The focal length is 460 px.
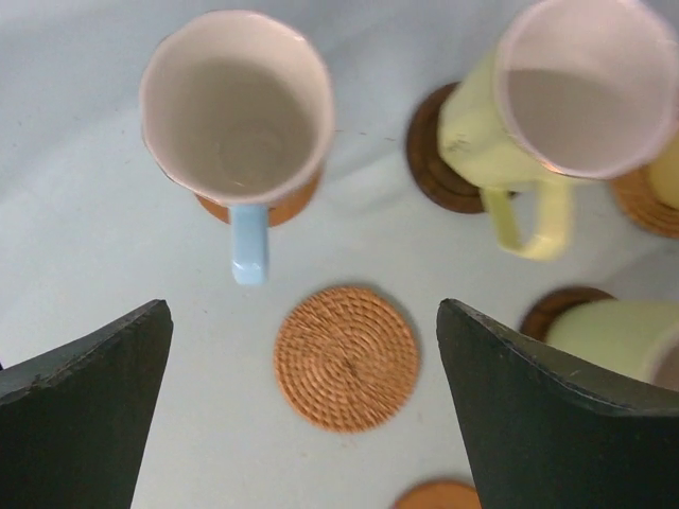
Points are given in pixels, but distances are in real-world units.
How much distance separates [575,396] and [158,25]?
1.068ft

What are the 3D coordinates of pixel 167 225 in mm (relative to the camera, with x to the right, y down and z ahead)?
(-117, -20, 300)

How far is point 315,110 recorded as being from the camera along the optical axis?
206 mm

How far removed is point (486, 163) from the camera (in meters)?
0.241

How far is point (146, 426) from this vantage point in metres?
0.123

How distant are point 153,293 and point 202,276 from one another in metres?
0.035

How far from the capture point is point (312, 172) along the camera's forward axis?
0.634ft

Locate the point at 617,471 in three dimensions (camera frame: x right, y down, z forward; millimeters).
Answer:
(39, 31, 67)

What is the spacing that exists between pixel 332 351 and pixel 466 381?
0.190 meters

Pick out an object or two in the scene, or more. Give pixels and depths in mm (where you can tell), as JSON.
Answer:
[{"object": "orange coaster", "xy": [281, 208]}, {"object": "bare woven coaster", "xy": [346, 357], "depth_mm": 310}, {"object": "light blue cup", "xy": [236, 106], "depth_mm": 267}, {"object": "dark brown coaster", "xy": [430, 150], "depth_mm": 312}]

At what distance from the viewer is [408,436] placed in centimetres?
32.0

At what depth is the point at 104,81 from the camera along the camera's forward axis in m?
0.294

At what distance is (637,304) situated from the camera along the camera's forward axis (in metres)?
0.274

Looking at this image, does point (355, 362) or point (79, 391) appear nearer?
point (79, 391)

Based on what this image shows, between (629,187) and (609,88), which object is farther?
(629,187)

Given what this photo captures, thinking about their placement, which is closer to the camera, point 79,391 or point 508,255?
point 79,391

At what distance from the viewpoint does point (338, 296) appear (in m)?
0.309

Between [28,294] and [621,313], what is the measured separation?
1.212 ft
